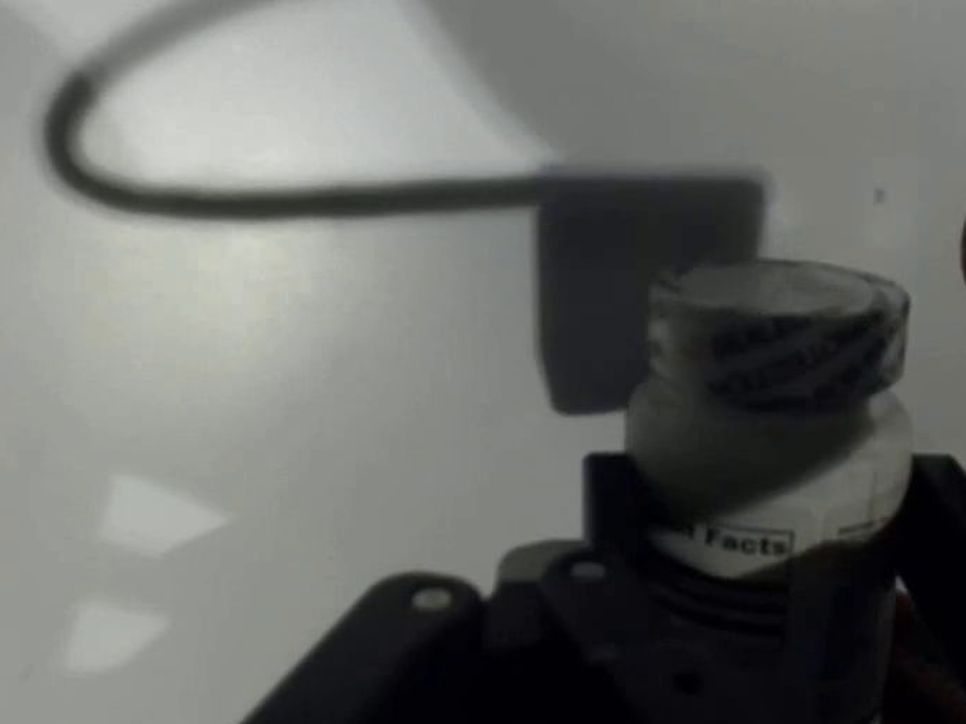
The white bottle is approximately four centimetres in width.
